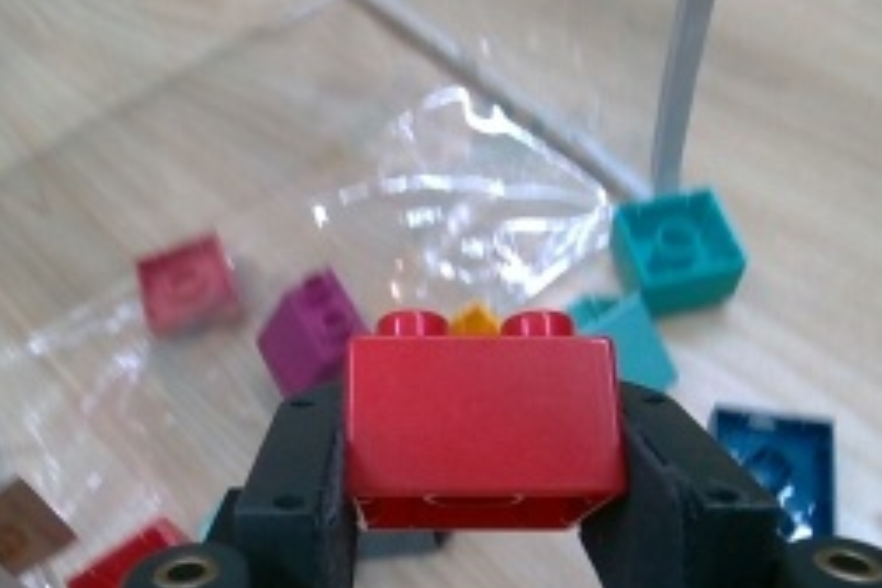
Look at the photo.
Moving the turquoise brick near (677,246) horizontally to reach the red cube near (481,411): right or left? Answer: Left.
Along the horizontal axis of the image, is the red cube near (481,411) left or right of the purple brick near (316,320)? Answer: Right.
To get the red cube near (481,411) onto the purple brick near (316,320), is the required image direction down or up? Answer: Up.
